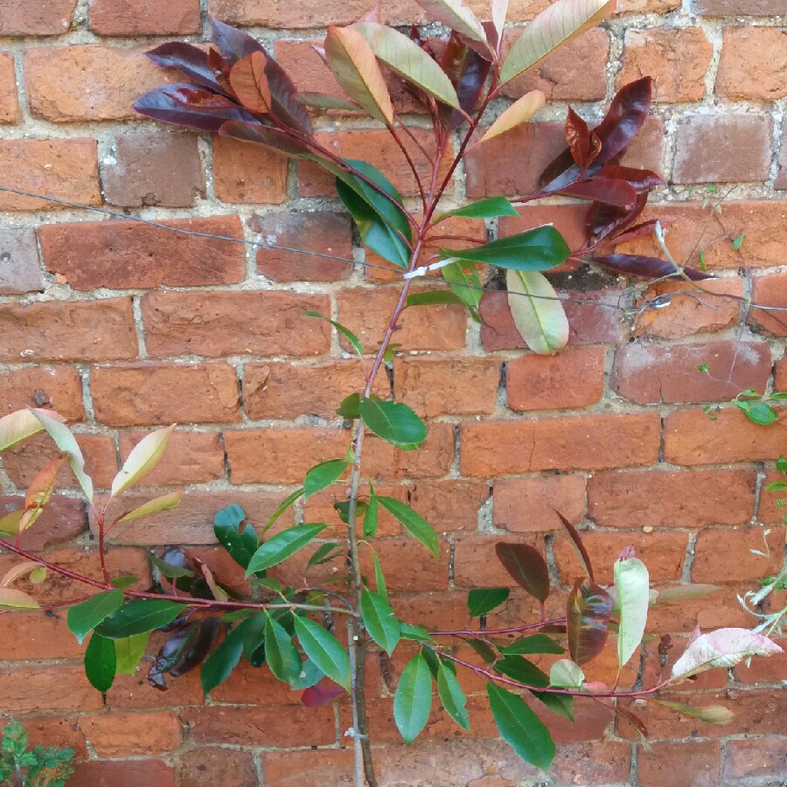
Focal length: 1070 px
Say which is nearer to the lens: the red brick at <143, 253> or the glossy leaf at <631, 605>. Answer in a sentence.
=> That's the glossy leaf.
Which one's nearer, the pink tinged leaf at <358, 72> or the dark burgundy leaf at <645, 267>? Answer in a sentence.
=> That's the pink tinged leaf.
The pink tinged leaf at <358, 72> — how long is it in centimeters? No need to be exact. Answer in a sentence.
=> I'd say 11 centimetres.
